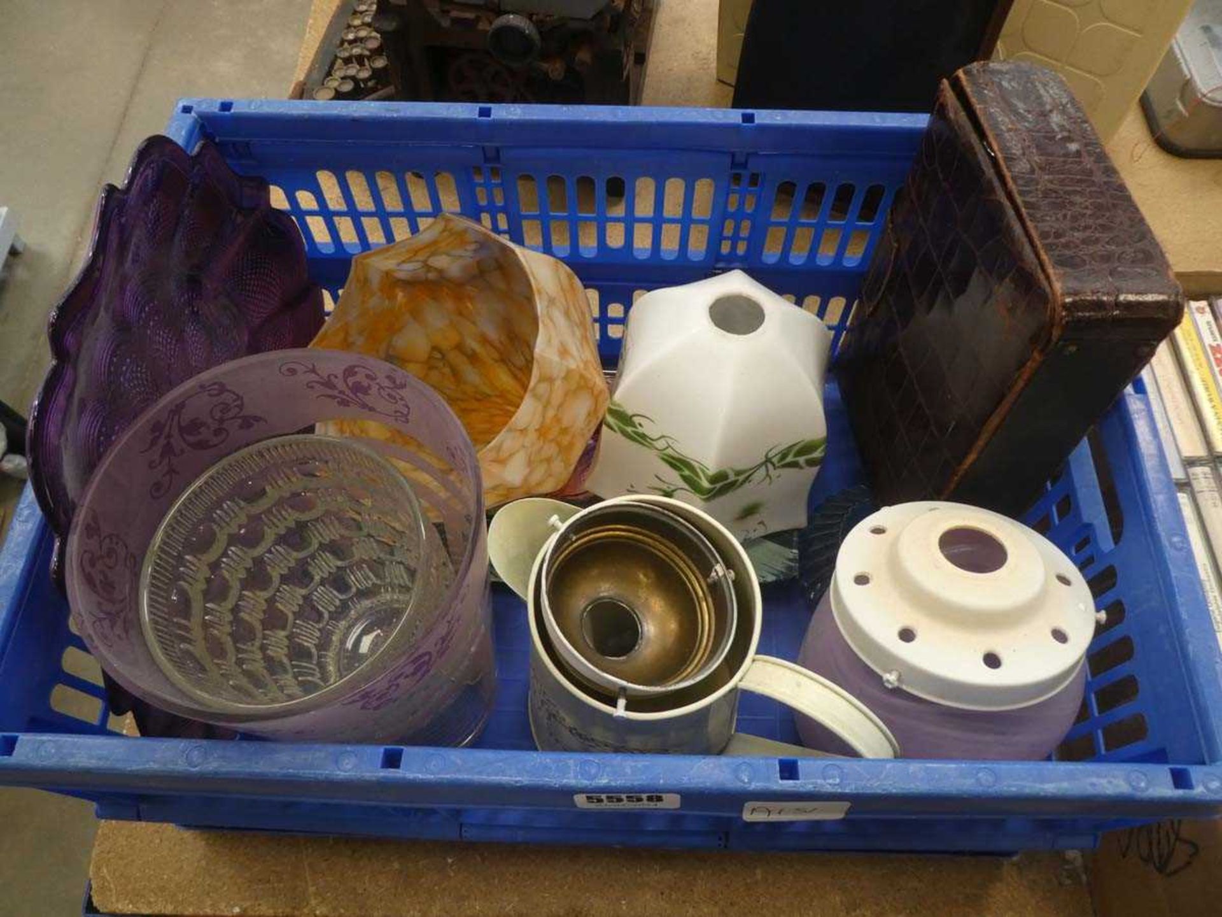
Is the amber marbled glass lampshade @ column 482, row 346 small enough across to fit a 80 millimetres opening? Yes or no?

no

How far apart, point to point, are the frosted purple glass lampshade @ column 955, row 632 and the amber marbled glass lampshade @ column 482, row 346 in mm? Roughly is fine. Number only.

394

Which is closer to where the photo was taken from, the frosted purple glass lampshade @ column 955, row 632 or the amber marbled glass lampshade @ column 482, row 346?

frosted purple glass lampshade

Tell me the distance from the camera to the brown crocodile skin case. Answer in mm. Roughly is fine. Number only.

647

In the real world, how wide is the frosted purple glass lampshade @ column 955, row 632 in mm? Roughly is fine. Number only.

134

